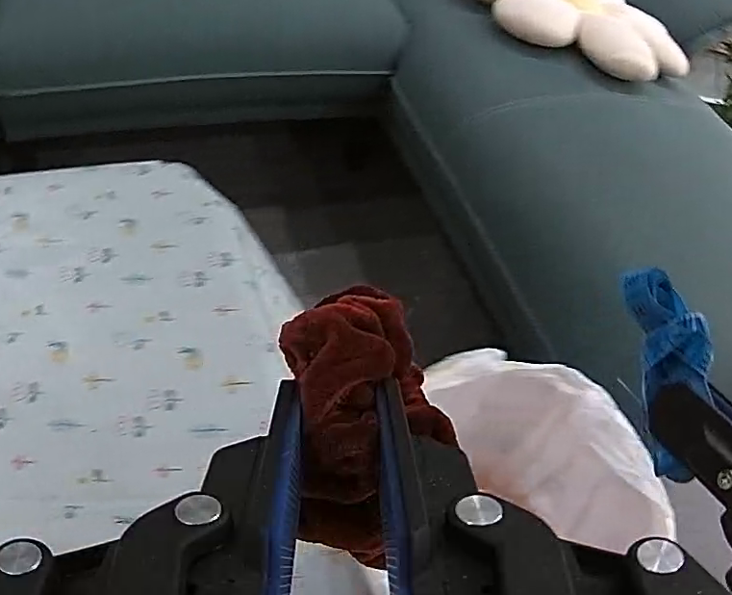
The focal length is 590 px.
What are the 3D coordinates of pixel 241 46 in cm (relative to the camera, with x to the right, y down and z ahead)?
(-19.0, -38.3, 83.9)

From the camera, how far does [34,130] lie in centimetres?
79.5

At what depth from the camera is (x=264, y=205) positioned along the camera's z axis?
113.5 centimetres

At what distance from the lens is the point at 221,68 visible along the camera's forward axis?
842 millimetres

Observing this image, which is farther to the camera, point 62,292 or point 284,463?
point 62,292

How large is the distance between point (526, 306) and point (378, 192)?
1.942ft

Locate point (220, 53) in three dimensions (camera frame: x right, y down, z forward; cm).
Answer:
(-22.0, -36.9, 82.8)

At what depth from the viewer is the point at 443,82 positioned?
2.926 feet

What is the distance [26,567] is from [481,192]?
79.1cm

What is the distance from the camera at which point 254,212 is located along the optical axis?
111.9 cm

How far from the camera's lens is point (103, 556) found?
7.2cm

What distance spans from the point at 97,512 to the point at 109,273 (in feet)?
0.62

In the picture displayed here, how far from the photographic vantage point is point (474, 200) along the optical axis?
0.82 m

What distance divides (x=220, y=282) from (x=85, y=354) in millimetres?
123

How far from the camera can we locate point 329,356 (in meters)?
0.13

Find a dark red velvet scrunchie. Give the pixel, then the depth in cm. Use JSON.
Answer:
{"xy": [351, 359], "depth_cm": 12.4}

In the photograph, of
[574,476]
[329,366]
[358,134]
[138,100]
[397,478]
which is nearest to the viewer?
[397,478]

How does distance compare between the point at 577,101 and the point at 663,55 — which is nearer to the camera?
the point at 577,101
